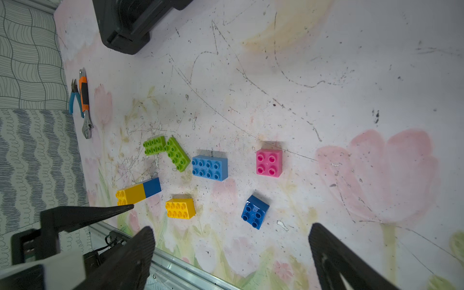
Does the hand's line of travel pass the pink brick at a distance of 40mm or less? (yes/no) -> no
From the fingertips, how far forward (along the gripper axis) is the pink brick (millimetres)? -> 126mm
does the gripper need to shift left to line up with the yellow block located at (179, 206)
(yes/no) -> yes
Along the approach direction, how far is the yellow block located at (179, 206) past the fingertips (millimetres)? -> 176mm
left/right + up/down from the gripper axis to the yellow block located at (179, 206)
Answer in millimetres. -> left by 104mm; down by 169mm
